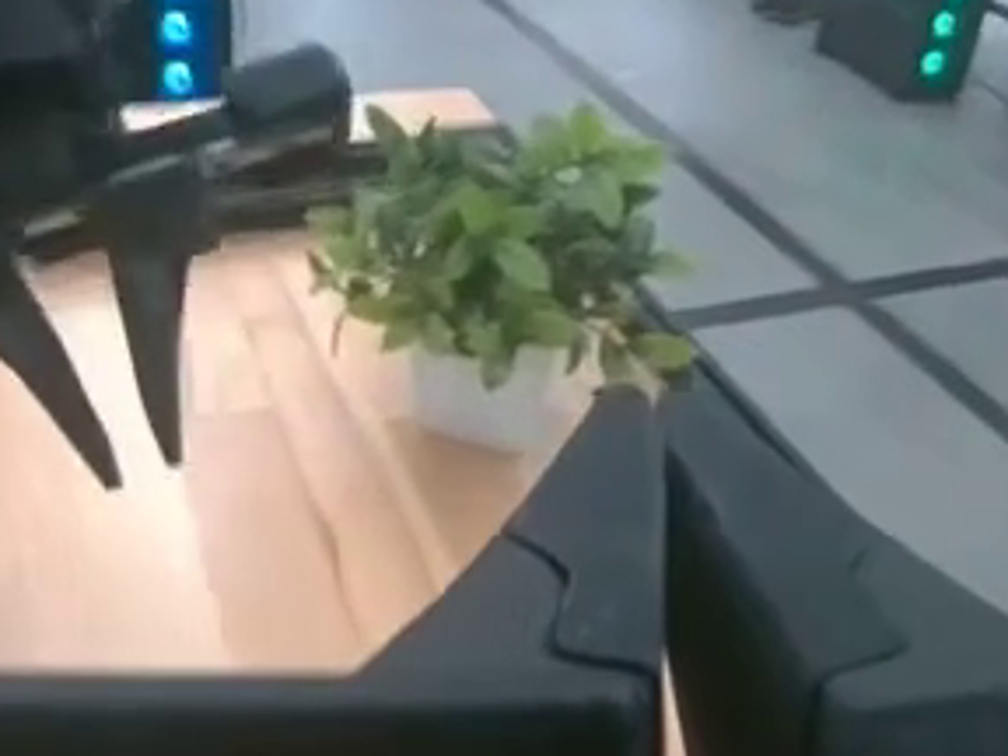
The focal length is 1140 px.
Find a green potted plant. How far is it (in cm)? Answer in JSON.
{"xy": [491, 253], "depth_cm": 44.4}
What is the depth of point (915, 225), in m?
2.726
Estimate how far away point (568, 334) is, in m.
0.437
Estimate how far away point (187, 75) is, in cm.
269.3
